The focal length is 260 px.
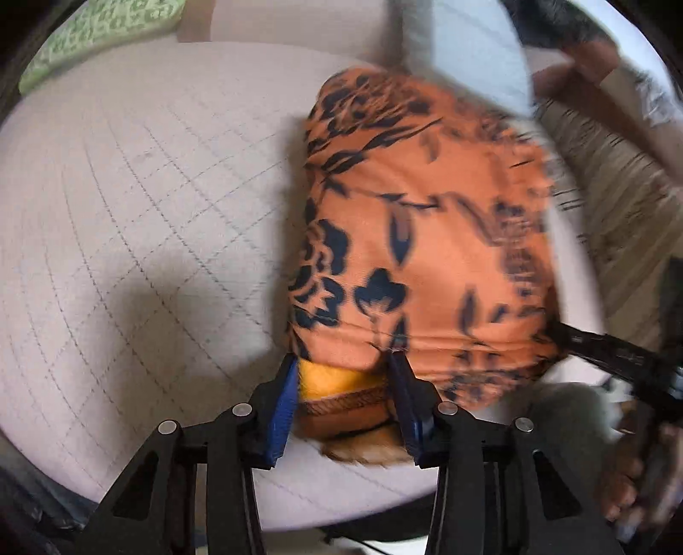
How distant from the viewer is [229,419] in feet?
0.214

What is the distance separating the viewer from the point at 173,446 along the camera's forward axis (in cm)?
5.1

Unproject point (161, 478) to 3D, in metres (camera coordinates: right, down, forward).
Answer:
(-0.044, 0.047, 0.039)

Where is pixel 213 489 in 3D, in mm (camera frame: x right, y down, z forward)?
(-29, 46, 41)

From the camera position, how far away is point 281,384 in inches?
3.36

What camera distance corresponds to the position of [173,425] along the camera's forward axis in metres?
0.059

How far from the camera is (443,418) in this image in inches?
2.58

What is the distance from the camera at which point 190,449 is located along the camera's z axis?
2.14 inches

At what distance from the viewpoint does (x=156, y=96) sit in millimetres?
166

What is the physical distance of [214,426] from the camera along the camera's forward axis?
6.2 cm

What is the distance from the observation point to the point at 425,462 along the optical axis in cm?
6.0

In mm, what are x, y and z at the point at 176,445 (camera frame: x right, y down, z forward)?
(-45, 44, 52)
